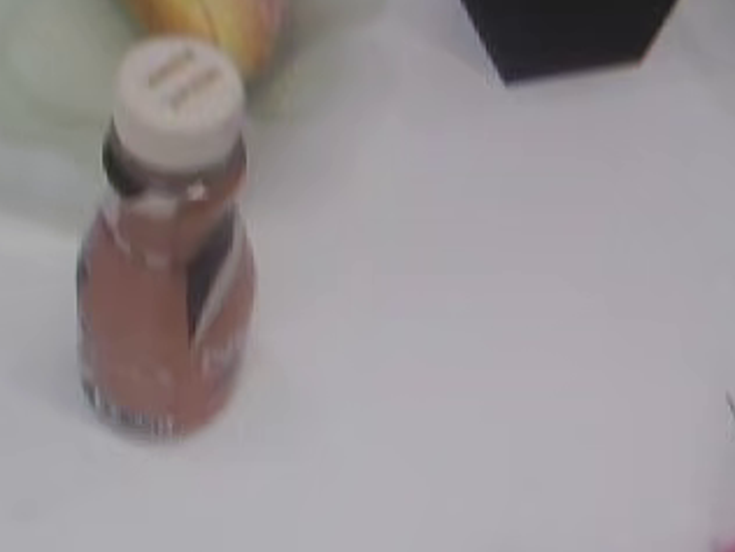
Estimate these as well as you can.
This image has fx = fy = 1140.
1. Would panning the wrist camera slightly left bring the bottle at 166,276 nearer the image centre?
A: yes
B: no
A
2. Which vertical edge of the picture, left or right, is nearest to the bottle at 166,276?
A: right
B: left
B
